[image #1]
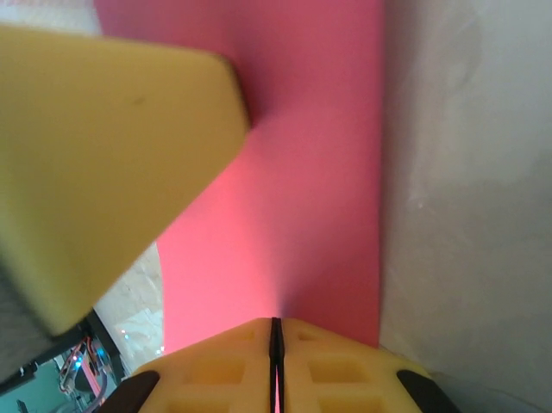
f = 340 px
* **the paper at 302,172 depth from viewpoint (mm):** 68
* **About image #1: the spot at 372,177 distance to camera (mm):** 57
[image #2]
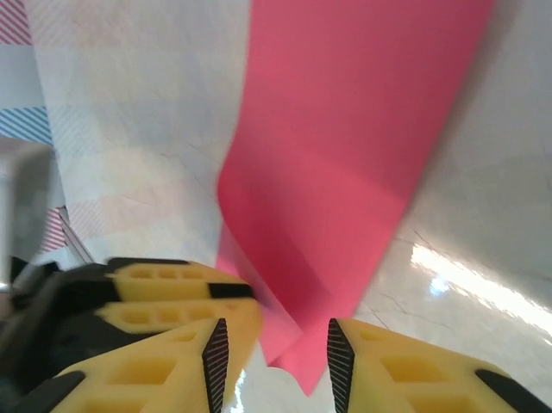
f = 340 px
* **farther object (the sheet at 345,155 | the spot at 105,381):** sheet at 345,155
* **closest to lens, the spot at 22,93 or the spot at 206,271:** spot at 206,271
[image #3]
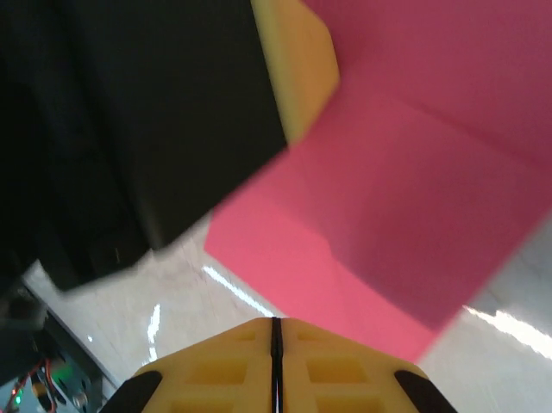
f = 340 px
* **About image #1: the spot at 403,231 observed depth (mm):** 57
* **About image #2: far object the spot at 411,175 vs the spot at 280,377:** spot at 280,377
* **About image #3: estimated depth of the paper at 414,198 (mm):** 97
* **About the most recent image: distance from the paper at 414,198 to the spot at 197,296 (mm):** 115
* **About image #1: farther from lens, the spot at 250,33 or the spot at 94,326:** spot at 94,326
